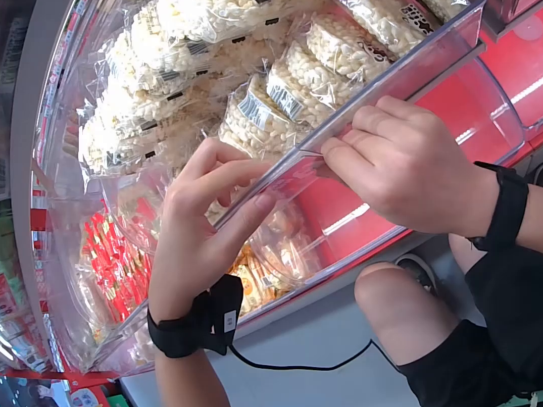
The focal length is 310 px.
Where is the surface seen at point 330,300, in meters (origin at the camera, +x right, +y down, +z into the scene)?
(0.165, 0.291, 0.883)

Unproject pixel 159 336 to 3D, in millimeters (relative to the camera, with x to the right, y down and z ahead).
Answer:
(-93, 102, 216)

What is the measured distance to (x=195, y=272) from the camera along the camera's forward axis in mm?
205

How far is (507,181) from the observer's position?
0.534 feet

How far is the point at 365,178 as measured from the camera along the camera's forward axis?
0.17m

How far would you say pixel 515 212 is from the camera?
159mm

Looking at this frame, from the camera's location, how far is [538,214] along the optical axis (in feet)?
0.50

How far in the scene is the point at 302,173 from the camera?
8.97 inches

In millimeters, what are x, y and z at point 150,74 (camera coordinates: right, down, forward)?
(-99, -95, 213)

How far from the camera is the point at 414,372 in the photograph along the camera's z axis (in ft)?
1.24

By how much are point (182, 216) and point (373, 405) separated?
3.669ft

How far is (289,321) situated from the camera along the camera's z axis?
3.102 feet

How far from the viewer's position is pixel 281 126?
22.1 centimetres
